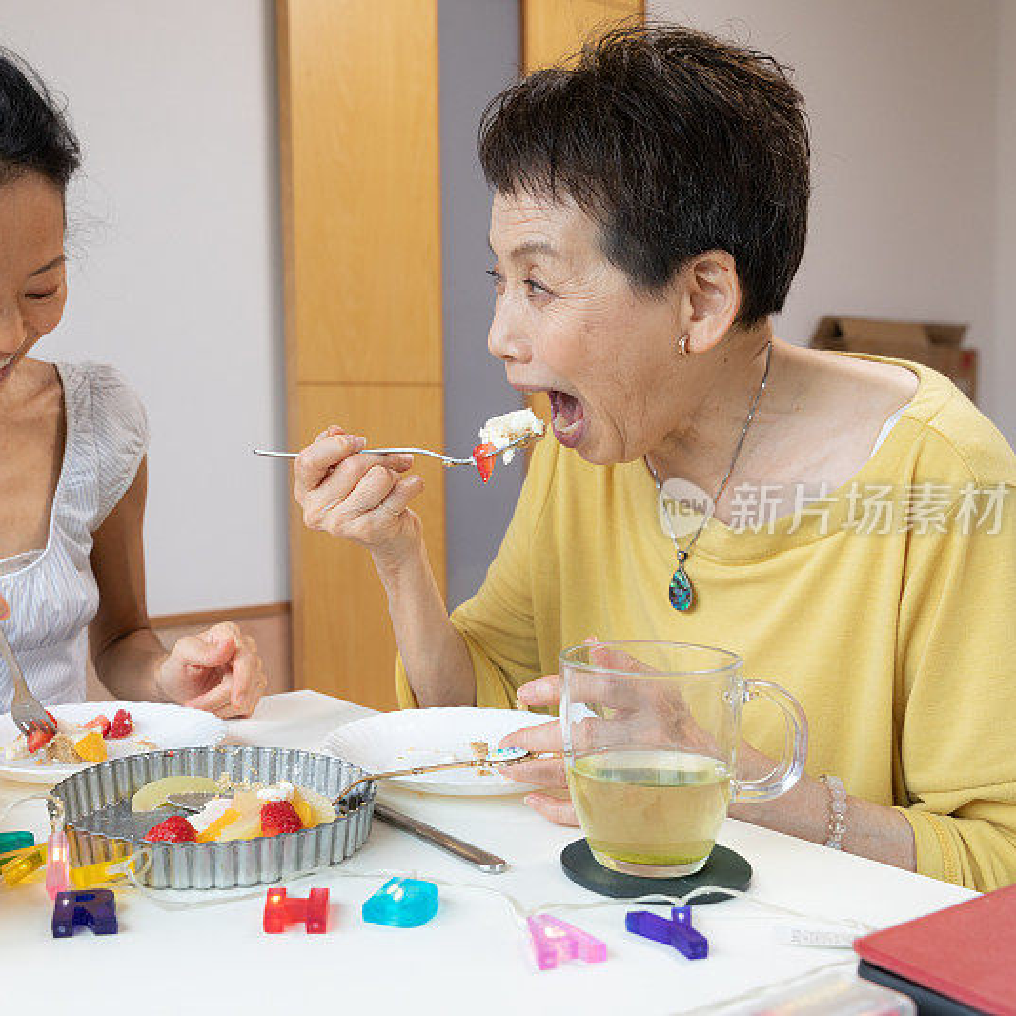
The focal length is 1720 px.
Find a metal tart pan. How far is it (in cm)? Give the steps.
Position in the image: (208, 862)
Opposite edges: (52, 816), (368, 816)
Apparent span = 368 - 52 = 316 px
True span ≈ 17.5 cm
Distance = focal length · true span / apparent span = 1720 · 17.5 / 316 = 95.3 cm
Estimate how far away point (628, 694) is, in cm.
89.2
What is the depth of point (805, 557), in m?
1.23
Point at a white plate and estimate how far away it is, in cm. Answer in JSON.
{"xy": [142, 740], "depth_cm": 121.2}
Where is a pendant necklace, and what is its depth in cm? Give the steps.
Position in the image: (681, 553)
Opposite edges: (668, 601), (771, 342)
Apparent span = √((771 - 668)² + (601 - 342)²) = 279 px
True span ≈ 21.3 cm
Distance = focal length · true span / apparent span = 1720 · 21.3 / 279 = 131.3 cm
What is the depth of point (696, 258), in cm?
121.1
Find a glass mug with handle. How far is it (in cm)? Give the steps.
Position in the image: (662, 750)
Opposite edges: (654, 877), (670, 643)
Apparent span = √((670 - 654)² + (877 - 643)²) = 235 px
True span ≈ 12.3 cm
Distance = focal length · true span / apparent span = 1720 · 12.3 / 235 = 90.0 cm
